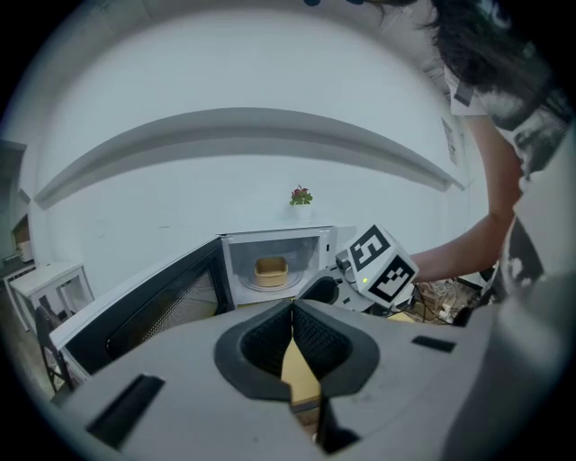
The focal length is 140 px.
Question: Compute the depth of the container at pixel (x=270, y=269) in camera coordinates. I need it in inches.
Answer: The container at pixel (x=270, y=269) sits about 22.3 inches away.

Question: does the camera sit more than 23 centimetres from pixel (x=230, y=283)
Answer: yes

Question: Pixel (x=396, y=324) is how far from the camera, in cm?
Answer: Its depth is about 5.1 centimetres.

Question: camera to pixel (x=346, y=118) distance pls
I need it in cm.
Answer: It's about 54.8 centimetres away.

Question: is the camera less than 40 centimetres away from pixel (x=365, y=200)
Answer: no

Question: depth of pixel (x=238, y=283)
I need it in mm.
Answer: Looks like 461 millimetres.

